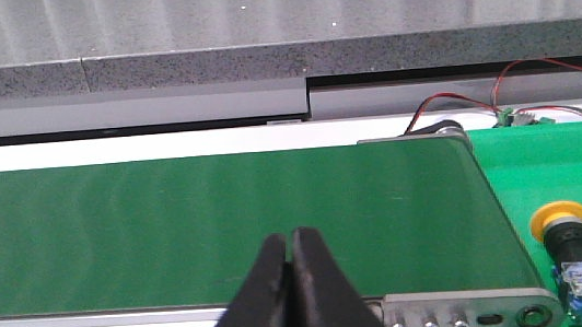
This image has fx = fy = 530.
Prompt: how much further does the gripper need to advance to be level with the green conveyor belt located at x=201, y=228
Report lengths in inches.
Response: approximately 7.1 in

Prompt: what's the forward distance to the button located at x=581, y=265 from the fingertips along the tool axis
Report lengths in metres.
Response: approximately 0.165 m

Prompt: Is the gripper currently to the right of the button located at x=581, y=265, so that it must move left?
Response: no

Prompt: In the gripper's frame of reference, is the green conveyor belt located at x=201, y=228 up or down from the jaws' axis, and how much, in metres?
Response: 0.097 m down

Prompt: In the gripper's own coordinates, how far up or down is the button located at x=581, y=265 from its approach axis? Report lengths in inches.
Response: 4.5 in down

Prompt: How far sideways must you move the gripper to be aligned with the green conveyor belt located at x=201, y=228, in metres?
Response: 0.052 m to the left

